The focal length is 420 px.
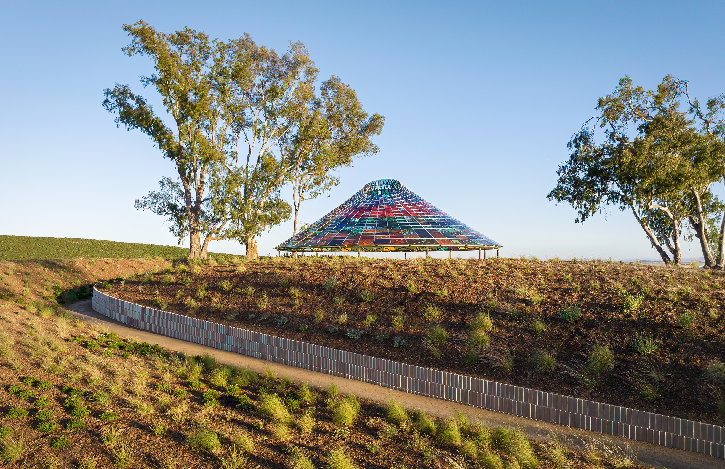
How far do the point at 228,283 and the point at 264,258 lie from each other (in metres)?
6.72

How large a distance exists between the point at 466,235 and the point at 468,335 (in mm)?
18219

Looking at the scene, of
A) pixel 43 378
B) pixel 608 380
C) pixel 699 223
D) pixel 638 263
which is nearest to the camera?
pixel 608 380

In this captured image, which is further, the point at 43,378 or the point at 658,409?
the point at 43,378

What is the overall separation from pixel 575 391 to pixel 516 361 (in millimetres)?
1376

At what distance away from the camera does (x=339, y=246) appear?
88.7ft

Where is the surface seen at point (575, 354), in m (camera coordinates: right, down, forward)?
(4.77, 2.69, 9.35)

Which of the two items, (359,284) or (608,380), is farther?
(359,284)

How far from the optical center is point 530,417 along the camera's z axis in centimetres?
825

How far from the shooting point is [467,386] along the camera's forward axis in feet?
29.5

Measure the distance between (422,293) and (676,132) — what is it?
18127 mm

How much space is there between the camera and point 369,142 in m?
37.3

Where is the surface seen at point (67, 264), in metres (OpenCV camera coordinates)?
(-19.35, 1.99, 27.41)

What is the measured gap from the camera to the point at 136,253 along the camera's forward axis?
4697 cm

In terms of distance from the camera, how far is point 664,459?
21.8ft

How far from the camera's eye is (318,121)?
31.8m

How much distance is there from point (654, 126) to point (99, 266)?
116 feet

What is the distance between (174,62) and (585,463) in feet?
93.9

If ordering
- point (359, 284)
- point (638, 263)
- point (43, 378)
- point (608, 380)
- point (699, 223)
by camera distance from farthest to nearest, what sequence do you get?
point (699, 223), point (638, 263), point (359, 284), point (43, 378), point (608, 380)

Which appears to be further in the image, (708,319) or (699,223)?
(699,223)

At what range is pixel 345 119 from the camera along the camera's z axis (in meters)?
35.7

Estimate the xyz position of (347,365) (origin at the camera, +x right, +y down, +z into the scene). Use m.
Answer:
(-0.38, 3.32, 10.64)

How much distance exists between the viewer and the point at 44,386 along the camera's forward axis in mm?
9539
